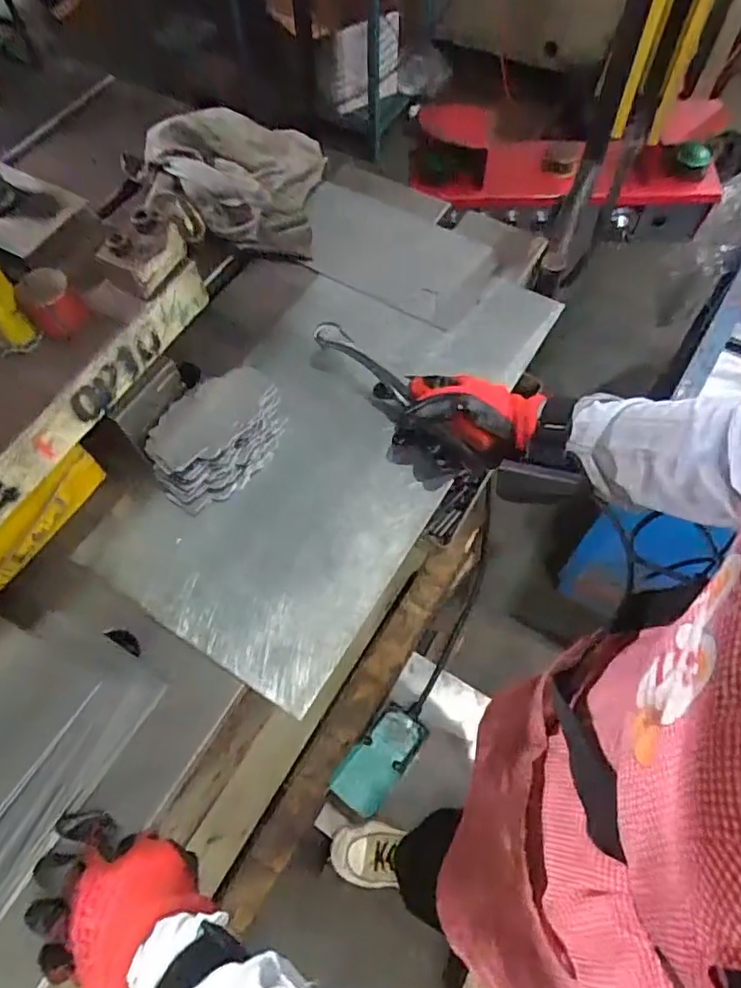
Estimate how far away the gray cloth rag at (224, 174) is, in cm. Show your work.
Edge pixels: (144, 146), (323, 177)
Actual size ~ 21.7 cm
Apparent size = sqrt((323 - 144)**2 + (177 - 146)**2) = 182 px
Focal length ~ 590 px
Depth = focal length * actual size / apparent size = 590 * 21.7 / 182 = 70.3 cm
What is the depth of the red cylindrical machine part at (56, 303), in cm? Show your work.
Edge pixels: (28, 272), (73, 335)
Actual size ~ 6.0 cm
Apparent size = sqrt((73 - 28)**2 + (335 - 272)**2) = 77 px
Depth = focal length * actual size / apparent size = 590 * 6.0 / 77 = 46.0 cm
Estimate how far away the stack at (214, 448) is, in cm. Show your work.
Edge pixels: (156, 479), (278, 393)
Actual size ~ 14.2 cm
Apparent size = sqrt((278 - 156)**2 + (479 - 393)**2) = 149 px
Depth = focal length * actual size / apparent size = 590 * 14.2 / 149 = 56.2 cm
